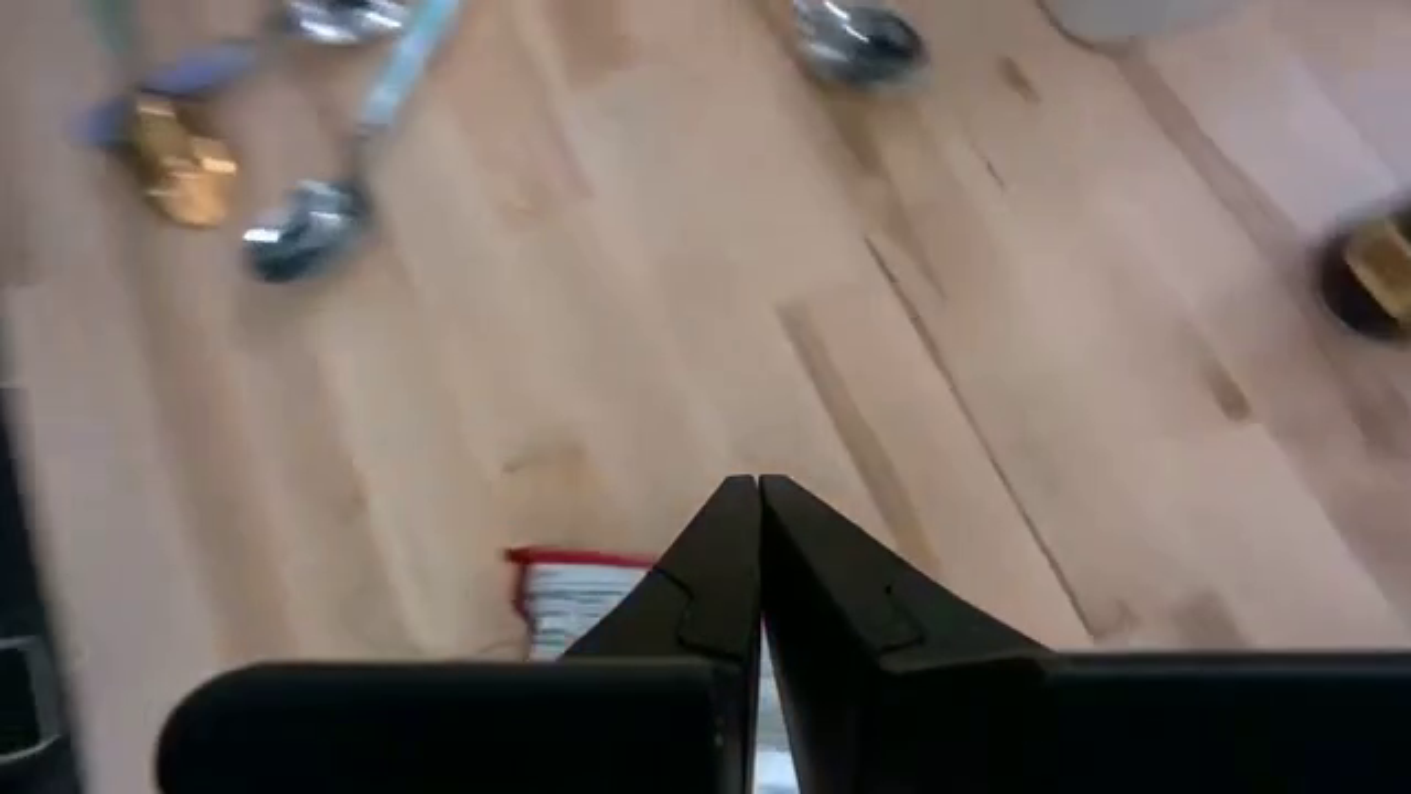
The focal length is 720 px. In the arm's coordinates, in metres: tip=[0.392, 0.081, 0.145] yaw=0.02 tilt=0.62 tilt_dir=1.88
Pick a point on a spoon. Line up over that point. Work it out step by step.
Spoon: pixel (860, 45)
Spot straight below the gripper: (820, 537)
Gap right in the image ≈ 0.024 m
Gap up in the image ≈ 0.184 m
Image right, in the arm's axes = (cos(yaw), sin(yaw)) = (cos(0.02), sin(0.02)) = (1.000, 0.020)
Image up, in the arm's axes = (-sin(yaw), cos(yaw)) = (-0.020, 1.000)
Move = gap right × image right + gap up × image up = 0.024 × (1.000, 0.020) + 0.184 × (-0.020, 1.000) = (0.020, 0.184) m
Goal = tip + move = (0.392, 0.081) + (0.020, 0.184) = (0.412, 0.265) m
Distance to move = √(0.020² + 0.184²) = 0.185 m
Lined up to begin with (within 0.02 m)? 0.185 ≥ 0.02, so no
